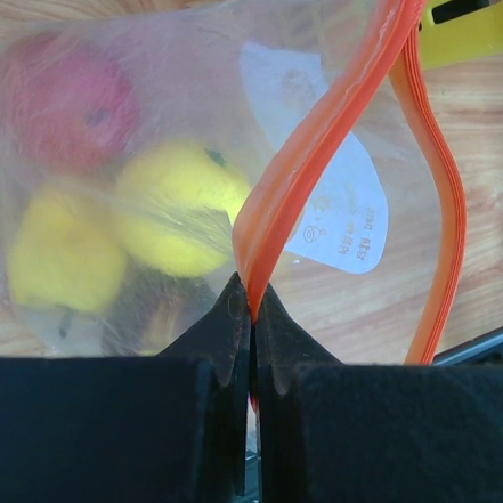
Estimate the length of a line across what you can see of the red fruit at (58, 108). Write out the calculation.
Real size ≈ 9.0 cm
Endpoints: (34, 159), (90, 45)
Size in pixels = √((90 − 34)² + (159 − 45)²) = 127 px
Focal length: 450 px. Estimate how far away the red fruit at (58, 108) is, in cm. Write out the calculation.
Distance from the camera = focal length × real size / size in pixels = 450 × 9.0 / 127 = 31.9 cm
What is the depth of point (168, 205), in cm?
32.8
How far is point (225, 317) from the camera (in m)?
0.106
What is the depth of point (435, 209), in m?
0.477
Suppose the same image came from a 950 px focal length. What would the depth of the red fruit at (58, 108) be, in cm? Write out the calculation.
Distance from the camera = focal length × real size / size in pixels = 950 × 9.0 / 127 = 67.3 cm
